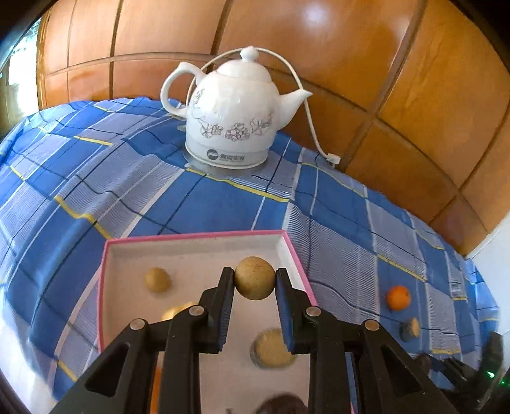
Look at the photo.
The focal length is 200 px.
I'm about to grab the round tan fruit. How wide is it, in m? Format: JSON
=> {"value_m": 0.024}
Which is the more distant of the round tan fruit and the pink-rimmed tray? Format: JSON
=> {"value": "pink-rimmed tray"}
